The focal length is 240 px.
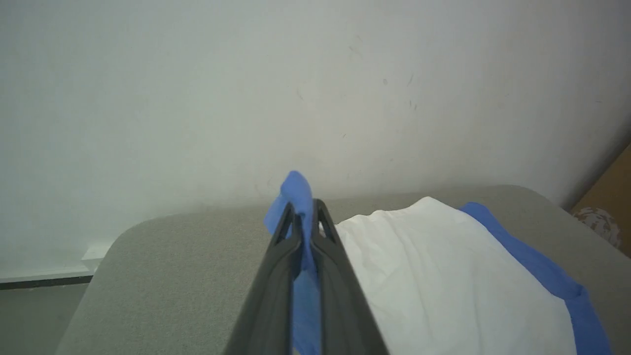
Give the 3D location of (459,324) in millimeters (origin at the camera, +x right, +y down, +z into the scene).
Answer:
(211, 222, 342)

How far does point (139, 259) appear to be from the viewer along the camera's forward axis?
1.433ft

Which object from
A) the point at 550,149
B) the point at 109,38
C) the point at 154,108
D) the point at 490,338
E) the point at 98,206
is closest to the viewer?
the point at 490,338

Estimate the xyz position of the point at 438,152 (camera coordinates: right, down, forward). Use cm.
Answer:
(36.0, -5.2, 70.0)

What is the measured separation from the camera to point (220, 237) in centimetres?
47.5

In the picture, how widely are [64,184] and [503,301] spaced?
3.058ft

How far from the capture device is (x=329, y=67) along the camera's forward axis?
1.683 feet

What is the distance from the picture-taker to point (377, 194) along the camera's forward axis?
75.2 centimetres

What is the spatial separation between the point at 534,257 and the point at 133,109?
0.844 meters

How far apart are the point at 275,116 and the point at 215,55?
0.546ft

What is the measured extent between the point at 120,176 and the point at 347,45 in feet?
1.970

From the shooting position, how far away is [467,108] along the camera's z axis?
0.631 metres

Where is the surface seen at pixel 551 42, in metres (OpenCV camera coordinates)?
(0.587, -0.314, 0.564)

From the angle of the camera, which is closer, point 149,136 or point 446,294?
point 446,294

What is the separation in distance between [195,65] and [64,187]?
456 millimetres

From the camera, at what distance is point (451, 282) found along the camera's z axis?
39.5 cm

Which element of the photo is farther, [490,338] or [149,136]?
[149,136]

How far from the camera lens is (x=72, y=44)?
41.2 centimetres

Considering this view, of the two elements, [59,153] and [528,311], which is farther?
[59,153]

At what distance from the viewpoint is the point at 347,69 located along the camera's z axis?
1.707 feet

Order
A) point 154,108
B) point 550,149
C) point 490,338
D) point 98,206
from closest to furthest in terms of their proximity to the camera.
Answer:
point 490,338
point 154,108
point 98,206
point 550,149

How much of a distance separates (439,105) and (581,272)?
44.5cm

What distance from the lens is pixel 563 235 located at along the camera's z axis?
0.521m
